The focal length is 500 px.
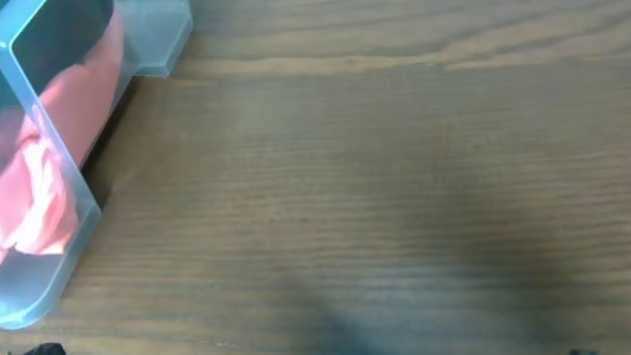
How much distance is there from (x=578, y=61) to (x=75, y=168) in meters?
0.279

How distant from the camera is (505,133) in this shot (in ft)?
0.857

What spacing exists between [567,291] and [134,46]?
26.5cm

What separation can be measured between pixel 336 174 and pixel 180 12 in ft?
0.554

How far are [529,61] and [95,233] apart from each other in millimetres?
260

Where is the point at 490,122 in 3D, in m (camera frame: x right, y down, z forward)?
(0.094, -0.029, 0.267)

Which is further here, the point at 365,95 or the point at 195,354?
the point at 365,95

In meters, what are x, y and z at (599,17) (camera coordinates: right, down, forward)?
(0.176, -0.099, 0.310)

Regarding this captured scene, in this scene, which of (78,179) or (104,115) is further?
(104,115)

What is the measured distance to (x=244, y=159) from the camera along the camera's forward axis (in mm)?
270

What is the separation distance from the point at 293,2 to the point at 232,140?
13.2cm

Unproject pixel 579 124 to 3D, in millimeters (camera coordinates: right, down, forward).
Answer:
(138, -28, 259)

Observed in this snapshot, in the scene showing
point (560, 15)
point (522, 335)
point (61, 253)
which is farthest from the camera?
point (560, 15)

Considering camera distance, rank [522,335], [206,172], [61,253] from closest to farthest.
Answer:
[522,335] < [61,253] < [206,172]

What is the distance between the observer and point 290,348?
0.203m

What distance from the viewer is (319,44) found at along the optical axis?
1.062 ft

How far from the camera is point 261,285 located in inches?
8.73

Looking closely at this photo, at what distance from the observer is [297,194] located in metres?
0.252

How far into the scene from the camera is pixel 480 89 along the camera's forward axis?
283 millimetres

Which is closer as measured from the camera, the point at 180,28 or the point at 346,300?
the point at 346,300

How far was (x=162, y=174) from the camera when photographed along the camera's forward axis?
27.0 cm

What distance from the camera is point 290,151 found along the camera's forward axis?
0.886 feet
